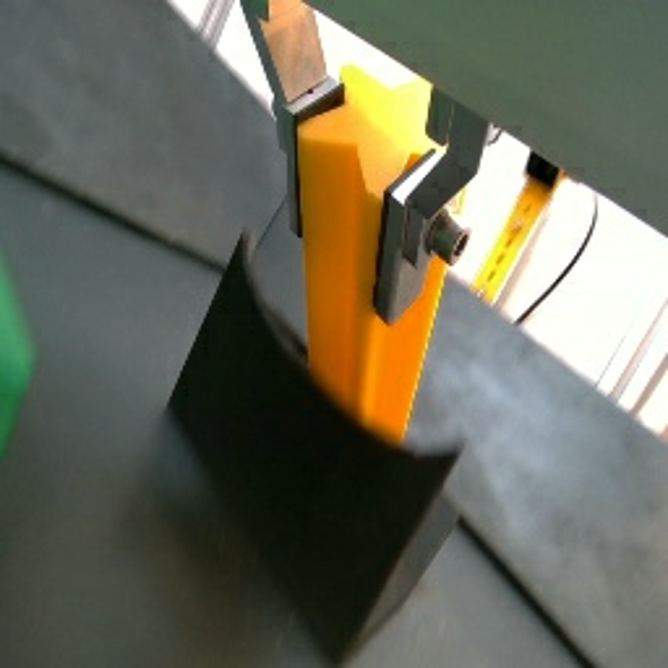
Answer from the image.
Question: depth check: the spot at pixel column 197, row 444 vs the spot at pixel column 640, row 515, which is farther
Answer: Of the spot at pixel column 197, row 444 and the spot at pixel column 640, row 515, the one farther from the camera is the spot at pixel column 640, row 515.

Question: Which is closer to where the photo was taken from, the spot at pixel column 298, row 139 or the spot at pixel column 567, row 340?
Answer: Comparing how far the spot at pixel column 298, row 139 and the spot at pixel column 567, row 340 are from the camera, the nearer is the spot at pixel column 298, row 139.

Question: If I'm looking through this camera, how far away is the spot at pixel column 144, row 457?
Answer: The camera is separated from the spot at pixel column 144, row 457 by 162 mm.

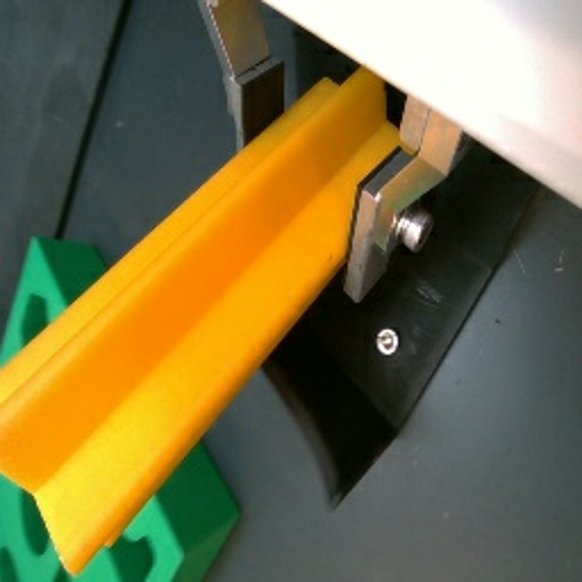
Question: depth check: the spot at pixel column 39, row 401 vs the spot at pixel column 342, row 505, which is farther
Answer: Of the spot at pixel column 39, row 401 and the spot at pixel column 342, row 505, the one farther from the camera is the spot at pixel column 342, row 505.

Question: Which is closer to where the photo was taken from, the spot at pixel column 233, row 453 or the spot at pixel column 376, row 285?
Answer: Comparing how far the spot at pixel column 233, row 453 and the spot at pixel column 376, row 285 are from the camera, the nearer is the spot at pixel column 376, row 285.

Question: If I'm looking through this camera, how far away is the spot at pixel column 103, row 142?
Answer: The camera is separated from the spot at pixel column 103, row 142 by 324 mm.

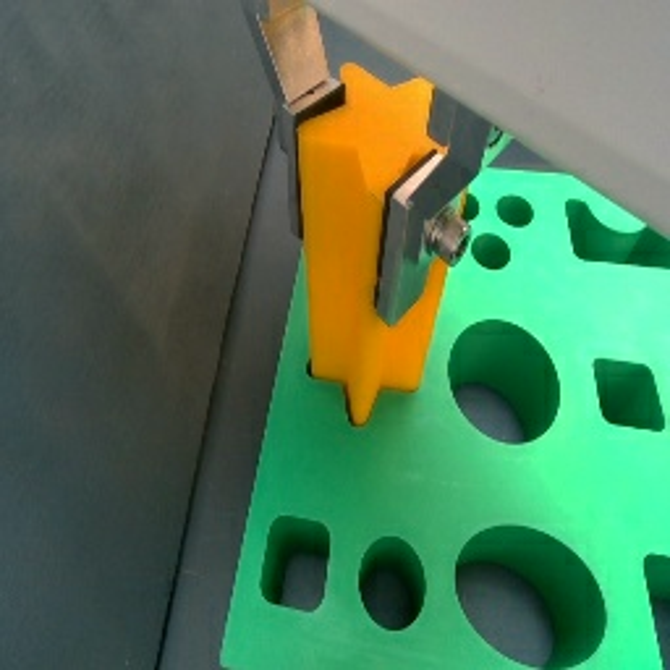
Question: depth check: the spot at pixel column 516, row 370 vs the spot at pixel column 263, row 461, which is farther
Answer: Of the spot at pixel column 516, row 370 and the spot at pixel column 263, row 461, the one farther from the camera is the spot at pixel column 516, row 370.

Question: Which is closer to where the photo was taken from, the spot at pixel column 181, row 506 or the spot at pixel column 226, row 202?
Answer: Comparing how far the spot at pixel column 181, row 506 and the spot at pixel column 226, row 202 are from the camera, the nearer is the spot at pixel column 181, row 506.

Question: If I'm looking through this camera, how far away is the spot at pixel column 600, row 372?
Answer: The camera is separated from the spot at pixel column 600, row 372 by 208 mm.

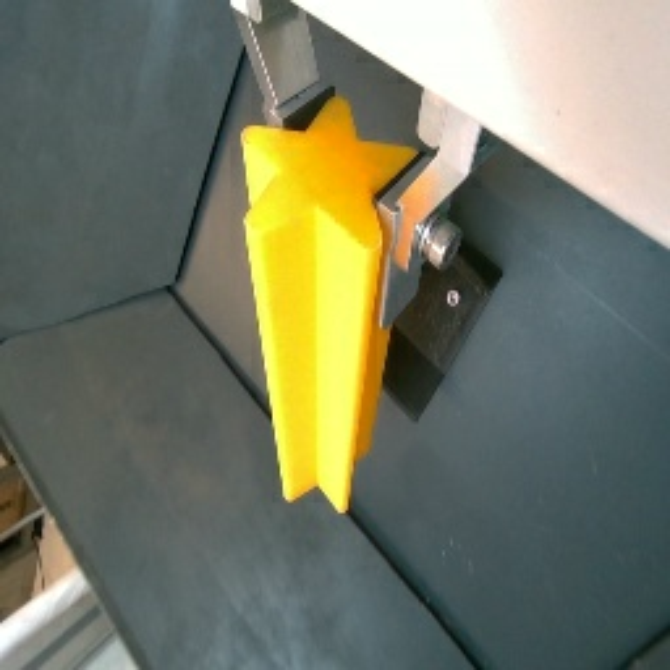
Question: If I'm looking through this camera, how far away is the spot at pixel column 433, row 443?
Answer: The camera is separated from the spot at pixel column 433, row 443 by 362 mm.

